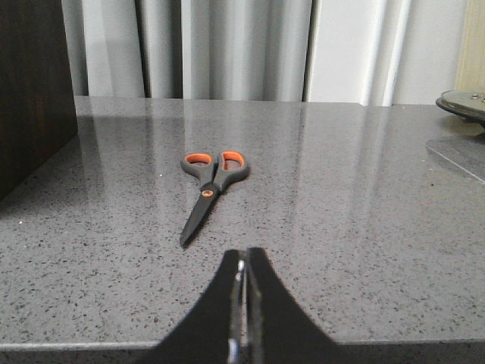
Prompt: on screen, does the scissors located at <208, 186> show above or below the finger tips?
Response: above

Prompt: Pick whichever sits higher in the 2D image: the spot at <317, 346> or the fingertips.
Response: the fingertips

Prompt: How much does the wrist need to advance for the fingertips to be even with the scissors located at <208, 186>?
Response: 24.8 centimetres

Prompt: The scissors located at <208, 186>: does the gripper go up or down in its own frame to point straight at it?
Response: down

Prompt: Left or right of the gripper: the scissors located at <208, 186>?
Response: left

